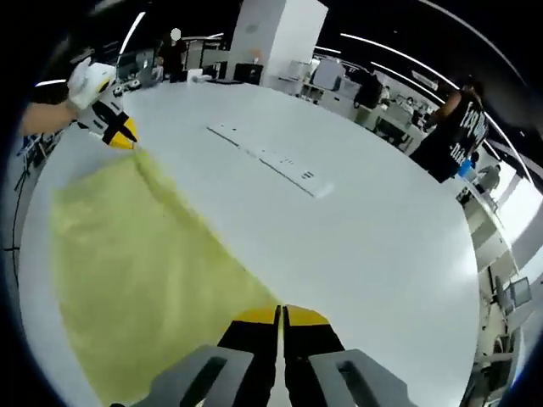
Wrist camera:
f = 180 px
The range from the camera to the long white strip at (271, 159) is 0.295 m.
The image puts pixel (388, 125) at a depth of 2.253 m.
Measured in 3D, the distance from pixel (264, 207) to the long white strip at (271, 159) is 0.116 m.
The distance between the lens and pixel (149, 257) is 0.141 m.
